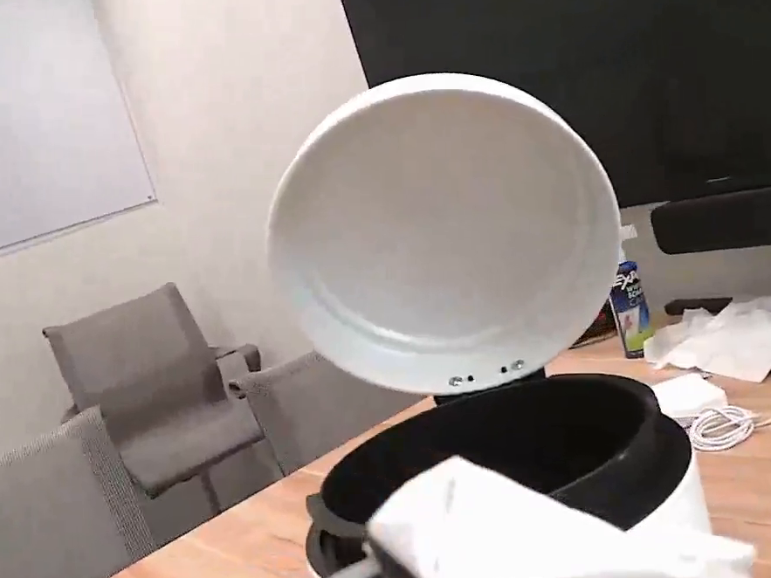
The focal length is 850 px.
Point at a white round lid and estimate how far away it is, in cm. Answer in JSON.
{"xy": [441, 223], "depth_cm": 43.8}
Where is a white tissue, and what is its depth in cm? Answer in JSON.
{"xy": [472, 535], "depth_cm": 12.4}
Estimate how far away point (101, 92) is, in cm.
271.5
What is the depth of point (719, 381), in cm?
104.6
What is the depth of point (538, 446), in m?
0.426
